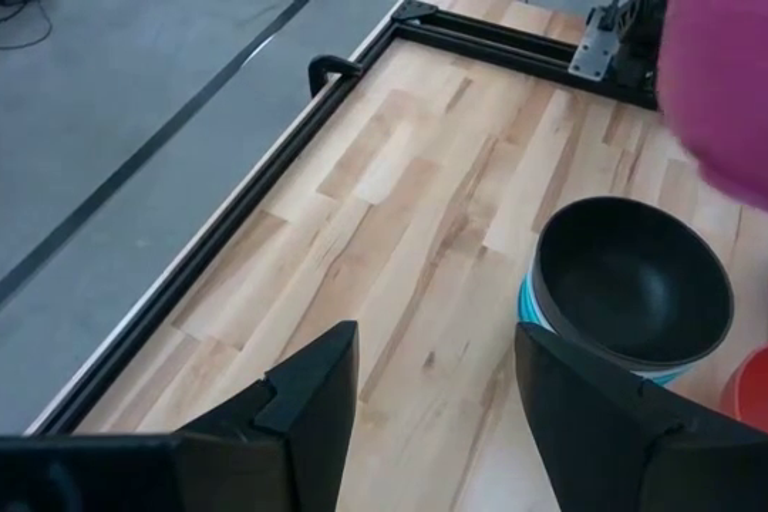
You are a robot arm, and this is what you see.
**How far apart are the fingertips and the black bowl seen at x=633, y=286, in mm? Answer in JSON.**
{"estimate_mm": 361}

